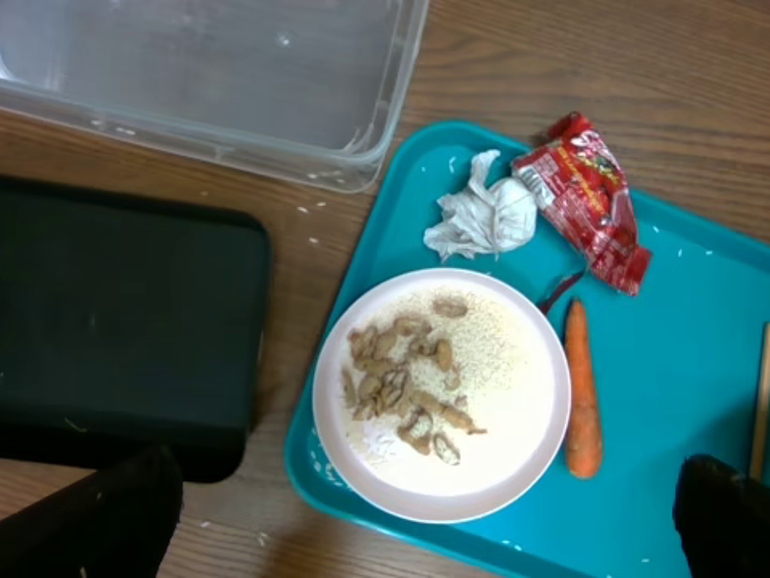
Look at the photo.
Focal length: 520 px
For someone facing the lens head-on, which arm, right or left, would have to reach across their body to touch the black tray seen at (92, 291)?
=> left
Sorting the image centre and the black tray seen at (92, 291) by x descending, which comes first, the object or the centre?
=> the centre
